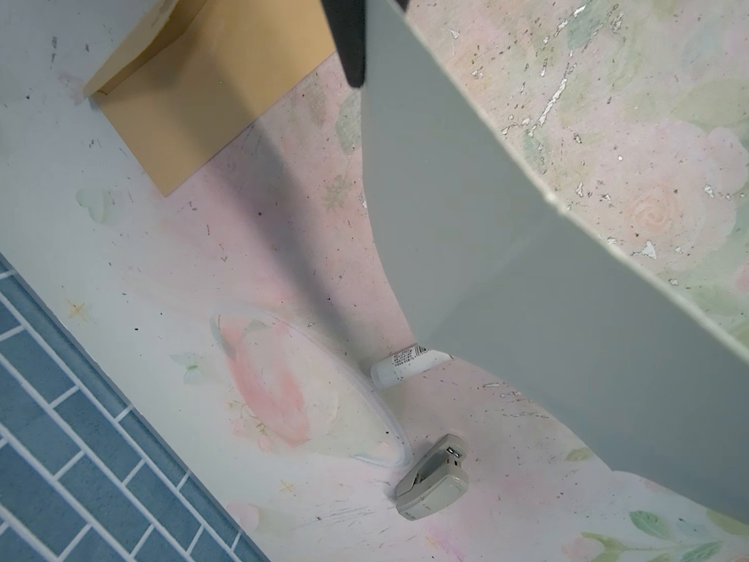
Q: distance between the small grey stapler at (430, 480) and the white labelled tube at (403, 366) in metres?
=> 0.128 metres
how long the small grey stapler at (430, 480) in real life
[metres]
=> 0.099 metres
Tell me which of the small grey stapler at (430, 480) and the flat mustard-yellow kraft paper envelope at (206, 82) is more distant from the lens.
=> The small grey stapler
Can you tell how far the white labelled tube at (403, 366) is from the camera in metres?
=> 0.335 metres
